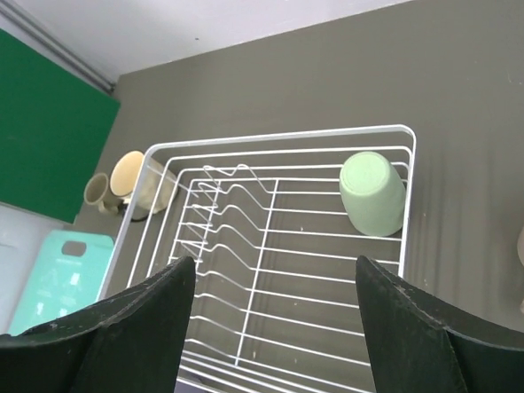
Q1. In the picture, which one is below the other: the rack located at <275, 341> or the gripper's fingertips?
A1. The rack located at <275, 341>

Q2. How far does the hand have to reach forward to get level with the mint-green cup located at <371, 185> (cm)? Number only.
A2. 16.7

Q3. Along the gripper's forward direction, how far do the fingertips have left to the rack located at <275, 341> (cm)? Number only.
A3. 8.7

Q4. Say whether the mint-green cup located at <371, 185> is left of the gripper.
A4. No

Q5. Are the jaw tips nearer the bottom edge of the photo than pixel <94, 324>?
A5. No

